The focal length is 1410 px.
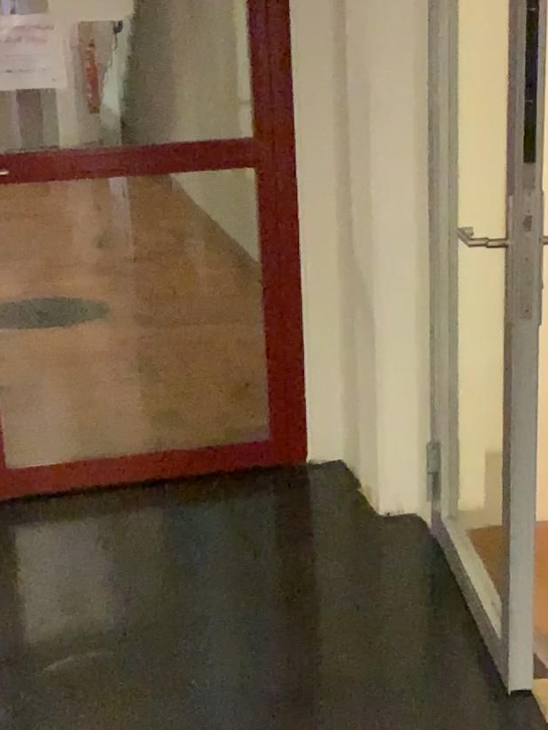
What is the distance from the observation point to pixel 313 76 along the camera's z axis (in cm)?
439

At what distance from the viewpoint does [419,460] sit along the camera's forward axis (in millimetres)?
4159

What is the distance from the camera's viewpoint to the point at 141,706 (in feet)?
10.6

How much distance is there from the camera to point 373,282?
169 inches

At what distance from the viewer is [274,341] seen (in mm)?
4599

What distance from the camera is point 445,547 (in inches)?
157

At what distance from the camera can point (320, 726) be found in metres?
3.10

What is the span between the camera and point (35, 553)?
13.6ft

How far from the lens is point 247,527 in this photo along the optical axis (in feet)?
14.0

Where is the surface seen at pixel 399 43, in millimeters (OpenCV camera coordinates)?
(350, -890, 3946)
